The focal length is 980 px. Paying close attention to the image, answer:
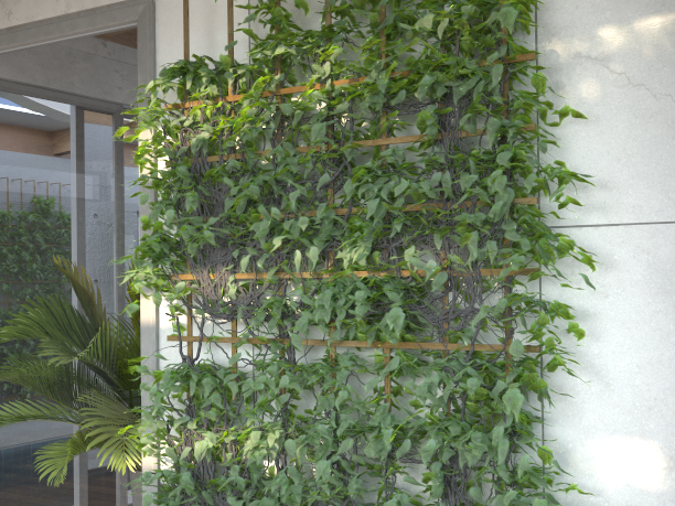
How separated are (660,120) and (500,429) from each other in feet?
3.26

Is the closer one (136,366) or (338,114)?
(338,114)

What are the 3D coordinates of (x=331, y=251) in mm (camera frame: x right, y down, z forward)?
(-21, -3, 3248)

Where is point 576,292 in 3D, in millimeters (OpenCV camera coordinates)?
(708, 119, 2985)

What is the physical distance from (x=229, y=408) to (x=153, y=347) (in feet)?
1.80

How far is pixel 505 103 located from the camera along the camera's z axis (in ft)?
9.47

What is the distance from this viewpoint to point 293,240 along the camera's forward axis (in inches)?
130

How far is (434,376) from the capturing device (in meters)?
2.97

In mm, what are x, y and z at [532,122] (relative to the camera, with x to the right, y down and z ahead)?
(562, -378, 2906)

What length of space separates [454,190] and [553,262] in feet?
1.16

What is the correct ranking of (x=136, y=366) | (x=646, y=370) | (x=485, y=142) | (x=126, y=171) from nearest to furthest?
(x=646, y=370) < (x=485, y=142) < (x=136, y=366) < (x=126, y=171)

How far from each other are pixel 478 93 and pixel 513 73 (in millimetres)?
174

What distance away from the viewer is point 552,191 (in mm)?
3026

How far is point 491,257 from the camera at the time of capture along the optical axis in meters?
2.95

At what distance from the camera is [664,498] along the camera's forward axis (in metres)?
2.85

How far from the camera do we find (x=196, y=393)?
138 inches

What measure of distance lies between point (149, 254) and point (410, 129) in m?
1.06

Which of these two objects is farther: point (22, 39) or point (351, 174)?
point (22, 39)

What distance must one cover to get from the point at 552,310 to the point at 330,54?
1.11 meters

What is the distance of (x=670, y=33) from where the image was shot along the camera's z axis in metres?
2.87

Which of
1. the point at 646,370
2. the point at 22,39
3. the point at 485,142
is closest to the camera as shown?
the point at 646,370

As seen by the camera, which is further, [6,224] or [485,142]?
[6,224]

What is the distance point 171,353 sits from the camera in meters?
3.74
